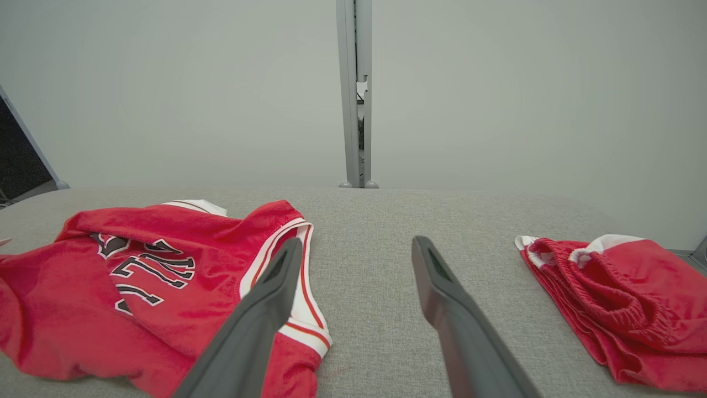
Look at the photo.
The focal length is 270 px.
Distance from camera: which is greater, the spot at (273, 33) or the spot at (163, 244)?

The spot at (273, 33), by depth.

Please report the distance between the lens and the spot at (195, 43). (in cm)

It's roughly 60.9 centimeters from the lens.

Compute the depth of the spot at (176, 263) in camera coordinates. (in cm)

It's roughly 27.3 centimeters from the lens.

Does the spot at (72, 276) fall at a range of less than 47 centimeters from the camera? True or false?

true

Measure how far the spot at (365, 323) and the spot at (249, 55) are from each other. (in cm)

~64.8 centimeters

